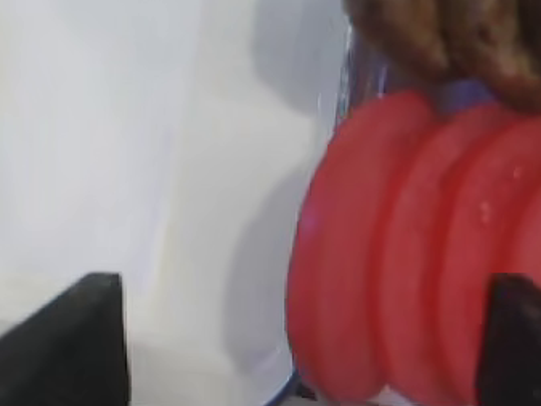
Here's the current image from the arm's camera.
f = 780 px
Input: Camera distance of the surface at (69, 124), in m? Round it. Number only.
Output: 0.25
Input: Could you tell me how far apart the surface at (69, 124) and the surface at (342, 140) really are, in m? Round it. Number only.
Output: 0.11
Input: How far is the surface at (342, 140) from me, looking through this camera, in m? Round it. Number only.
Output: 0.17
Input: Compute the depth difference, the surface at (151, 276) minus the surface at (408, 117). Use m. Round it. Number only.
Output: 0.06
